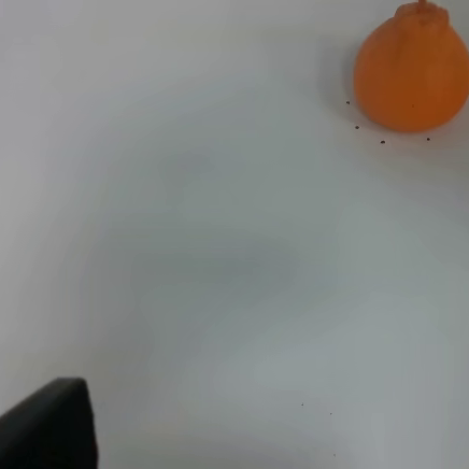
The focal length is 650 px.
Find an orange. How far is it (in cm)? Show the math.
Pixel: (413, 70)
Edges: (368, 119), (455, 32)
Size in the image = √((455 − 368)² + (119 − 32)²) = 123 px
Real size ≈ 8.1 cm
Distance from the camera = focal length × real size ÷ size in the image = 650 × 8.1 ÷ 123 = 42.8 cm
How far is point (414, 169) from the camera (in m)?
0.448
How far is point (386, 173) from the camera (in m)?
0.446
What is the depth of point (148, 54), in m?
0.537
